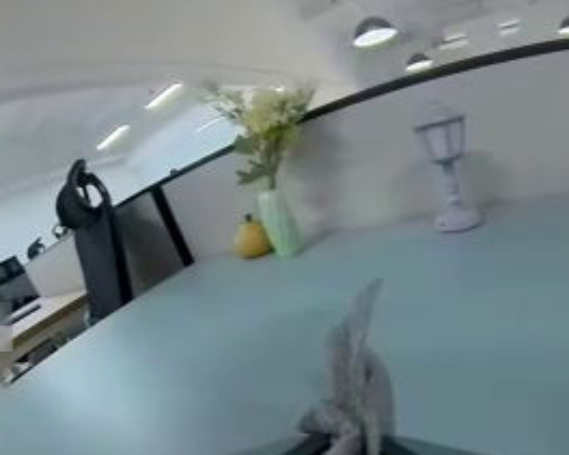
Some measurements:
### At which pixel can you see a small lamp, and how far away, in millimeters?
x=453, y=177, 440 millimetres

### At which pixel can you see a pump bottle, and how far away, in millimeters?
can't see any pump bottle

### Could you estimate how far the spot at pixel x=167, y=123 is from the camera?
around 5922 millimetres

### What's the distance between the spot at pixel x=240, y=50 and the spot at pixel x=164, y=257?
around 3674 millimetres

